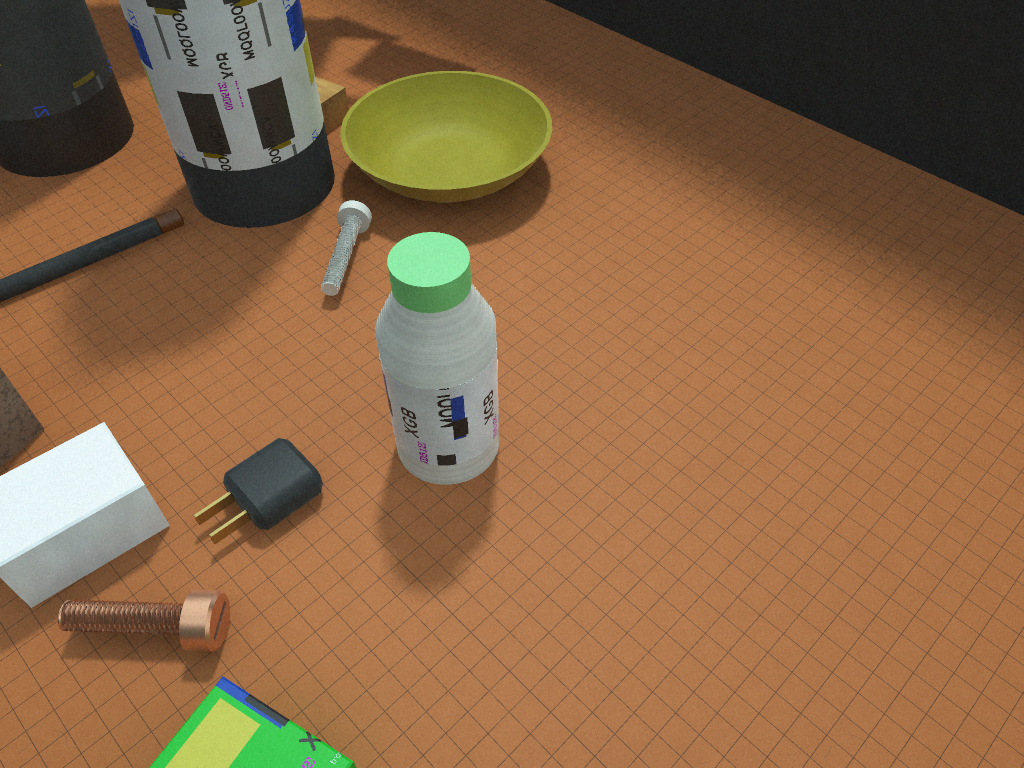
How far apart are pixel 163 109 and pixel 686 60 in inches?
14.40

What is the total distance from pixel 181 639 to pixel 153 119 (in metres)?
0.395

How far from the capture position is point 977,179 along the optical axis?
499 millimetres

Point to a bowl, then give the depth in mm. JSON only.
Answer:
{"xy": [446, 134], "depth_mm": 542}

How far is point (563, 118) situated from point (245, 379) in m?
0.287

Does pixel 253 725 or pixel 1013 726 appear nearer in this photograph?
pixel 253 725

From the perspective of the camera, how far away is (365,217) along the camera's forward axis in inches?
18.64

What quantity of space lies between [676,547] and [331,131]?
0.366m

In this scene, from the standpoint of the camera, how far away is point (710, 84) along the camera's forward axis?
23.17 inches

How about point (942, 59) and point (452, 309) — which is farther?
point (942, 59)

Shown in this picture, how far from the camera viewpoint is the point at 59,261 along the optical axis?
453 mm

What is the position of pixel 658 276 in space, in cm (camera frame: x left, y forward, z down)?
(-8.1, 45.8, -6.0)

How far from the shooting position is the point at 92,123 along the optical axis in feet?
1.686

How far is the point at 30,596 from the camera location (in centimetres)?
32.8

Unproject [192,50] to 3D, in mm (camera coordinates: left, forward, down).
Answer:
(156, 404, -163)

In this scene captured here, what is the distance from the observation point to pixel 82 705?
30.8cm

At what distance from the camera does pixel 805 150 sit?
53.6 centimetres

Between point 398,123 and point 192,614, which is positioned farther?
point 398,123

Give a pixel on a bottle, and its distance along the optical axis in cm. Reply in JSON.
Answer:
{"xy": [439, 361], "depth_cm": 31.0}
